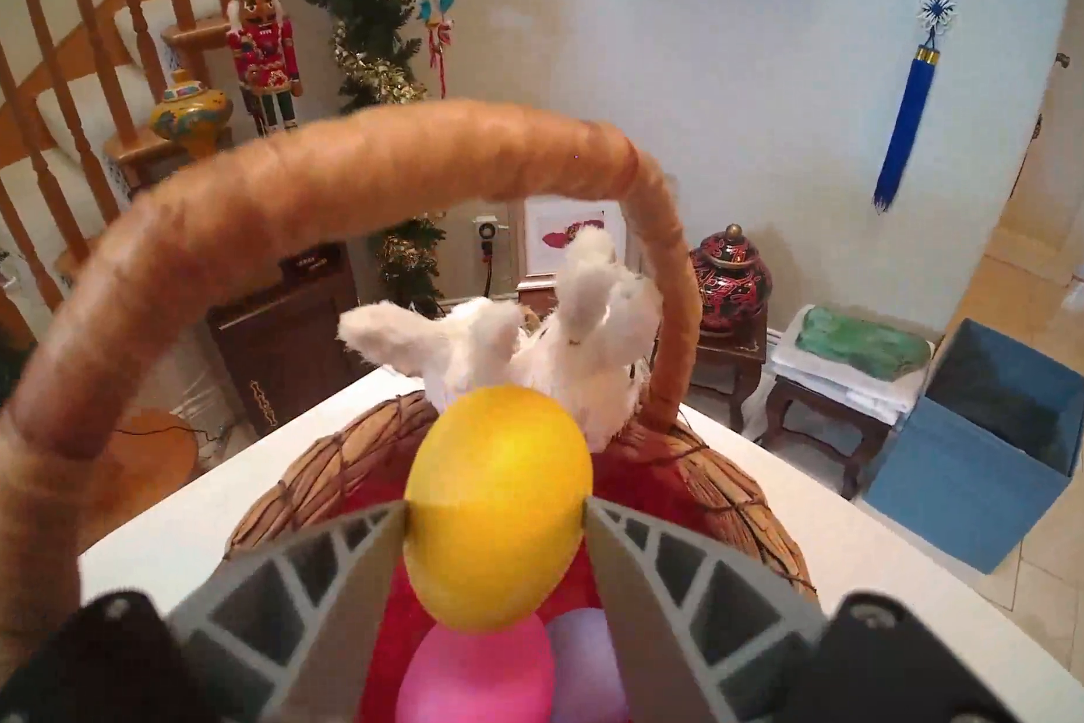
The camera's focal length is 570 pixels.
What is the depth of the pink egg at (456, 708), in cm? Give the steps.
Actual size ≈ 4.1 cm
Opposite edges: (395, 715), (553, 699)
Size in pixels = √((553 − 395)² + (715 − 699)²) = 159 px
Depth = focal length × actual size ÷ size in pixels = 570 × 4.1 ÷ 159 = 14.7 cm
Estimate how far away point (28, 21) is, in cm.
85.7
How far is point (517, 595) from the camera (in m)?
0.121
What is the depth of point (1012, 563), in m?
1.050
